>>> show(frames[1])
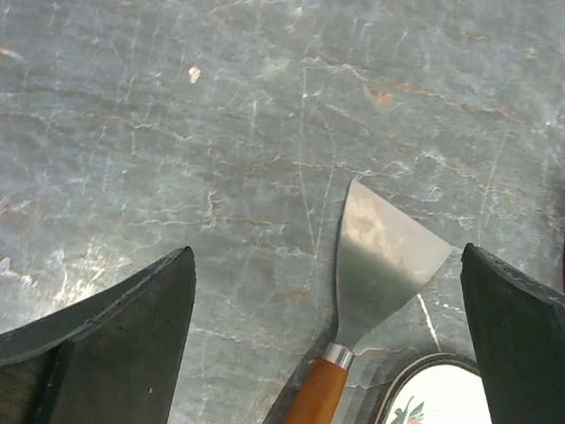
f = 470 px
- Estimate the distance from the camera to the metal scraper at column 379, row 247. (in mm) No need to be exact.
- 316 mm
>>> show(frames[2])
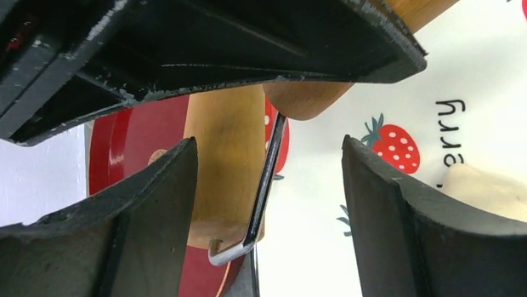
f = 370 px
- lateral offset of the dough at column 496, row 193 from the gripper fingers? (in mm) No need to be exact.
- 110 mm to the right
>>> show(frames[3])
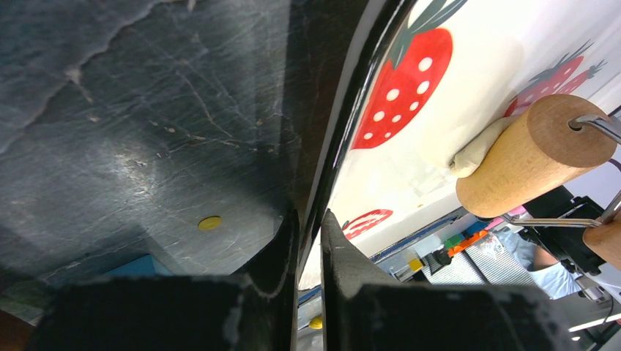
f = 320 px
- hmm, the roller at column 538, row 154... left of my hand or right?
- Right
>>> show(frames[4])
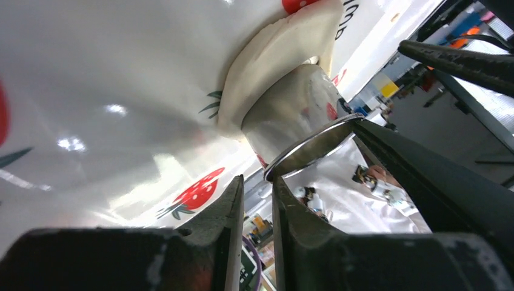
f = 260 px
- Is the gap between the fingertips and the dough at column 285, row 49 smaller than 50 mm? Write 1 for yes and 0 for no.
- 0
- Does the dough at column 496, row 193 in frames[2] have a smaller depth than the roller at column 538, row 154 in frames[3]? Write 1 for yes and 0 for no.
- 0
